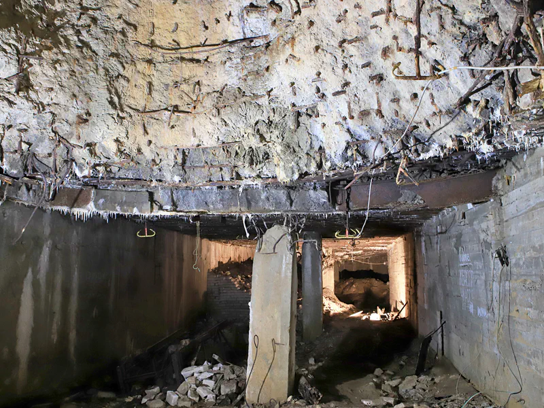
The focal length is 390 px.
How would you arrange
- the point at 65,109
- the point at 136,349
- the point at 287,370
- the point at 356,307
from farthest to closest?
1. the point at 356,307
2. the point at 136,349
3. the point at 287,370
4. the point at 65,109

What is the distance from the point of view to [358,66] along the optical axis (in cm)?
314

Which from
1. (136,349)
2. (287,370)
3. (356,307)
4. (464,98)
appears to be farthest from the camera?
(356,307)

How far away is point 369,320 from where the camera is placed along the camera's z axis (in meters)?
11.2

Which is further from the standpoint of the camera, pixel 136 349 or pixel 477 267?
pixel 136 349

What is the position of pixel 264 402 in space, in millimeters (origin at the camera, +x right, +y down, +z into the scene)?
(-112, 2867, 5636)

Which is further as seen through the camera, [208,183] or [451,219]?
[451,219]

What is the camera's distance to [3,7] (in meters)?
3.16

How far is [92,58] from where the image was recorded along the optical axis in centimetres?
359

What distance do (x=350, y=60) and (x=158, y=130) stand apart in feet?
7.09

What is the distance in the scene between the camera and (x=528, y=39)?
7.64 ft

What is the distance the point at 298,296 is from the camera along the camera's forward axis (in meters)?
13.9

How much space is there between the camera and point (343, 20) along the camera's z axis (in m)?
2.85

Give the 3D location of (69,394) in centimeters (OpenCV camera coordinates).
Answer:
(-311, 294, 605)

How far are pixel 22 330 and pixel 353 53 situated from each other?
5.57 m

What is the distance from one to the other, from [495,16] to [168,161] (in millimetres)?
3550

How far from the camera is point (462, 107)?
308 centimetres

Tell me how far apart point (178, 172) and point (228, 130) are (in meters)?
1.09

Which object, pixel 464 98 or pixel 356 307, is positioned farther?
pixel 356 307

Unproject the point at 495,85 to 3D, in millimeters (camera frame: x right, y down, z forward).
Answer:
(1607, -854, 2773)

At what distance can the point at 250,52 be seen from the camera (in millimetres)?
3521

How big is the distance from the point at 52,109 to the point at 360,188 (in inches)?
145

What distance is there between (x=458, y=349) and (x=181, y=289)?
6.83 metres
